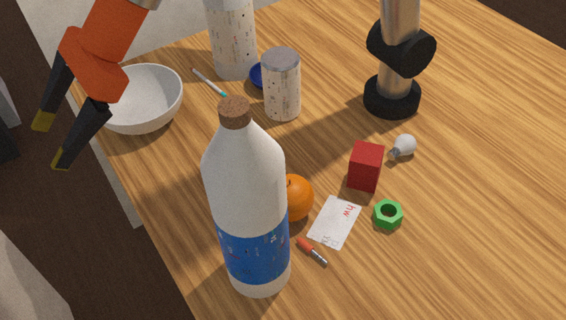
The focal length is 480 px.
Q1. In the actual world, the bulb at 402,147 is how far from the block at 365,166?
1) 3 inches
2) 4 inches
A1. 2

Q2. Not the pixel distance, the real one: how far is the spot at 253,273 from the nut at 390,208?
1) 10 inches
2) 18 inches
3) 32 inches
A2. 1

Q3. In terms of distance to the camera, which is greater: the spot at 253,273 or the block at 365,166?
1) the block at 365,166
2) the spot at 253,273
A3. 1

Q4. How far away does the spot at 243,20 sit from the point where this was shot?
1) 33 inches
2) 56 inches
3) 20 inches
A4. 1

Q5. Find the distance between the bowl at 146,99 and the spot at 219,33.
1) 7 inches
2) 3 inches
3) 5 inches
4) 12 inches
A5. 1

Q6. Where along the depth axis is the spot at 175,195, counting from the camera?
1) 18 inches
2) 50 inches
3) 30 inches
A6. 3

